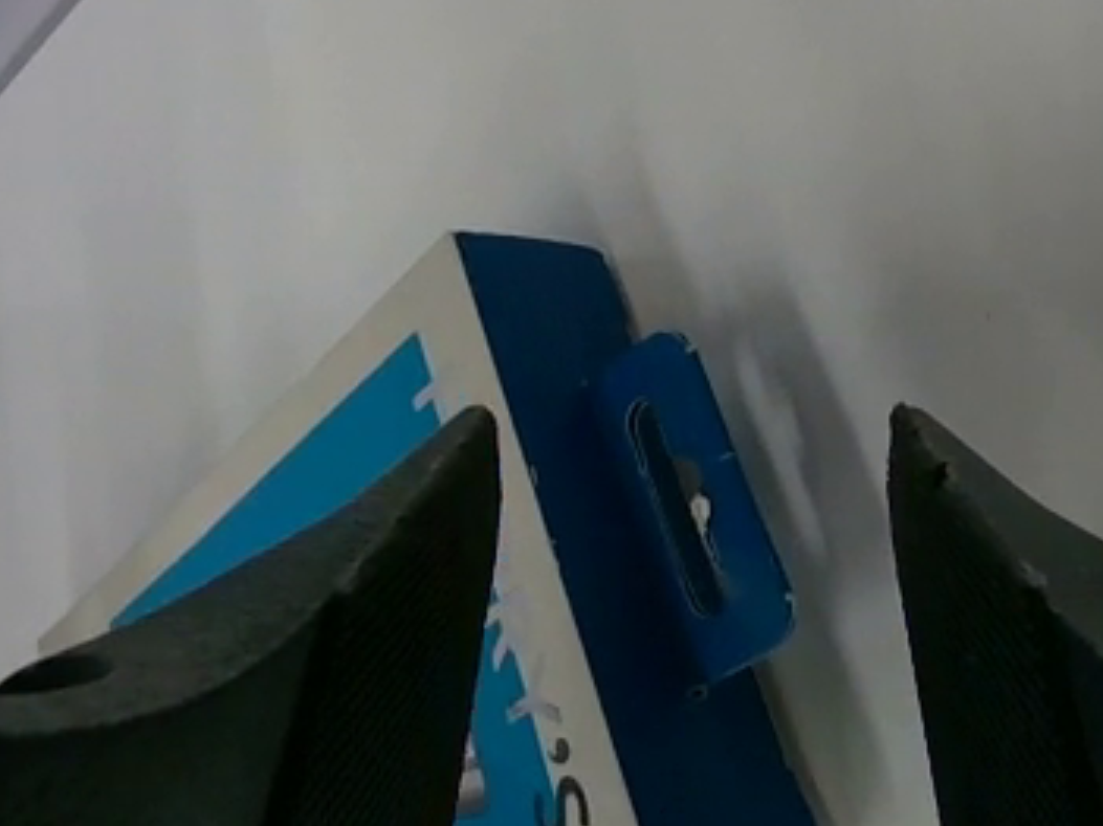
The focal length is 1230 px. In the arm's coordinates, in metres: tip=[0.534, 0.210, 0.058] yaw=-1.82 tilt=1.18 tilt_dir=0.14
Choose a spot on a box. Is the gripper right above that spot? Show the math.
Box: pixel (630, 824)
Where the gripper would land: (896, 439)
Gap right in the picture ~ -0.021 m
Gap up in the picture ~ -0.051 m
Picture right, in the arm's axes = (cos(yaw), sin(yaw)) = (cos(-1.82), sin(-1.82)) = (-0.247, -0.969)
Picture up, in the arm's axes = (-sin(yaw), cos(yaw)) = (0.969, -0.247)
Move = gap right * picture right + gap up * picture up = -0.021 * (-0.247, -0.969) + (-0.051) * (0.969, -0.247) = (-0.044, 0.033) m
Target = tip + move = (0.534, 0.210) + (-0.044, 0.033) = (0.490, 0.243) m
Length of the move = sqrt((-0.044)**2 + 0.033**2) = 0.055 m
Lined up (within 0.02 m)? 0.055 >= 0.02, so no
